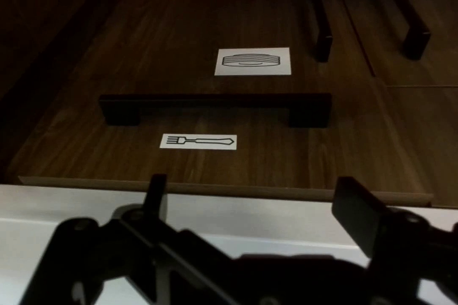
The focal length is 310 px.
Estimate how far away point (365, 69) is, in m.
0.36
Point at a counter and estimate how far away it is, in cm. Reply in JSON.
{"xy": [240, 215], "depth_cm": 24.5}
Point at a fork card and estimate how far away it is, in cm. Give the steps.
Position in the image: (198, 142)
Edges: (161, 140), (236, 142)
Apparent size = sqrt((236 - 161)^2 + (142 - 140)^2) = 75 px
Real size: about 7.2 cm
Depth = focal length * real size / apparent size = 310 * 7.2 / 75 = 29.8 cm
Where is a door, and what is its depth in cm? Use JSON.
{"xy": [172, 51], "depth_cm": 43.2}
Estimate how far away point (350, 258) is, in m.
0.22
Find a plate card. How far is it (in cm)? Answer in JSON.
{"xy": [253, 62], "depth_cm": 38.9}
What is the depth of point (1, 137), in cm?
32.1
